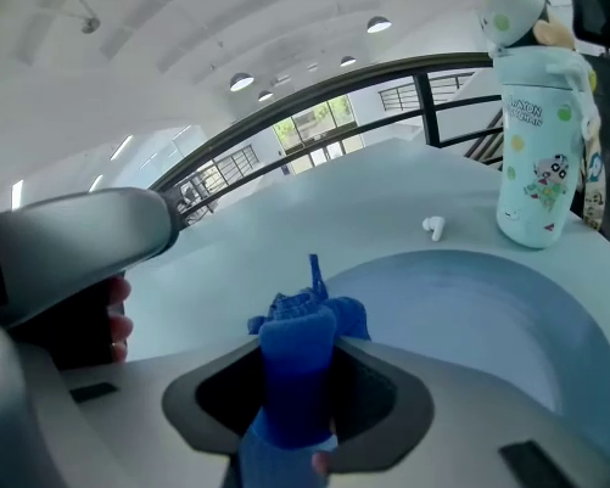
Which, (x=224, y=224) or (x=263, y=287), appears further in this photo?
(x=224, y=224)

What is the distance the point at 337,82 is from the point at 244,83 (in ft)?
11.57

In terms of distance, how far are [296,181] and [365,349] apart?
1.713ft

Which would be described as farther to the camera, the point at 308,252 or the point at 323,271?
the point at 308,252

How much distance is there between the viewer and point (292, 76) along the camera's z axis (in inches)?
170.19

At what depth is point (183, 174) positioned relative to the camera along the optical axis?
745 mm

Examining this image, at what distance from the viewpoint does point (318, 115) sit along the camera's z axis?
5.18 metres

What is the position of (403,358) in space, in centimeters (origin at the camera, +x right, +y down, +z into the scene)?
(4.2, 4.9, 6.5)

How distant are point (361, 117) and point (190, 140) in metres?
5.15

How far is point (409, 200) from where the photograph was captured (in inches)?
9.76

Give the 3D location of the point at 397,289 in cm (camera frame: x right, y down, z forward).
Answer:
(7.4, 3.6, 13.6)

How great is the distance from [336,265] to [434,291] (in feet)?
0.35

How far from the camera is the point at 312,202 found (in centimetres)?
37.1

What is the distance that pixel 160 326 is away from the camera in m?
0.24

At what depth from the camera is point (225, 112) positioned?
427.4 cm

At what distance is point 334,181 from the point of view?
415 millimetres

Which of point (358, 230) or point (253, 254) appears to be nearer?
point (358, 230)
